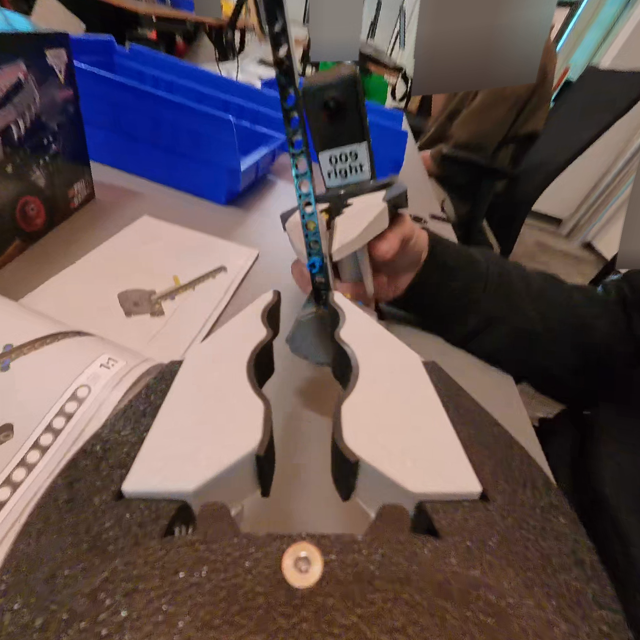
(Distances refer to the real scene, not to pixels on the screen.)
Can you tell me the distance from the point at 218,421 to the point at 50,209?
32.8cm

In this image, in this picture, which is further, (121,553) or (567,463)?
(567,463)

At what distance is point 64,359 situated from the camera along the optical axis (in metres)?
0.166

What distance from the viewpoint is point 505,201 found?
1175mm

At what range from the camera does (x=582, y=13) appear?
3.680m

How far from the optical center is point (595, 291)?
0.354 meters

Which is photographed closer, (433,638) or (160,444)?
(433,638)

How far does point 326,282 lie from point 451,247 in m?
0.204

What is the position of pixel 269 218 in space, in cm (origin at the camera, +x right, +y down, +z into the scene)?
(-6.6, -12.9, 43.8)

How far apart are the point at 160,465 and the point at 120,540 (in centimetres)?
1.4

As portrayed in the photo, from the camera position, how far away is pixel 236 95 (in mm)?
532

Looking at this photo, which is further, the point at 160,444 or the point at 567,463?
the point at 567,463

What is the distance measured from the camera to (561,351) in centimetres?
33.3

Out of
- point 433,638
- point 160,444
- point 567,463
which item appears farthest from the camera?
point 567,463

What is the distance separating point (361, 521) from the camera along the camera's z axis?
7.43 inches

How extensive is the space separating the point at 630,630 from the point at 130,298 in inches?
15.24

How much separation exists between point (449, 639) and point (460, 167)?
48.70 inches

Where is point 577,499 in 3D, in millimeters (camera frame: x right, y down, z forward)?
(196, 139, 266)

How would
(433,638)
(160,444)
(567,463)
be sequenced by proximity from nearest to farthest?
1. (433,638)
2. (160,444)
3. (567,463)

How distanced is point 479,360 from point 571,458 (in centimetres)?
10.7

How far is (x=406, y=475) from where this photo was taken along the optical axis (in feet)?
0.218

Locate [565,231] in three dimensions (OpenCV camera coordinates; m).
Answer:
(2.507, -0.895, 3.654)

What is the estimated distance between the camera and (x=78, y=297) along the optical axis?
0.250 meters
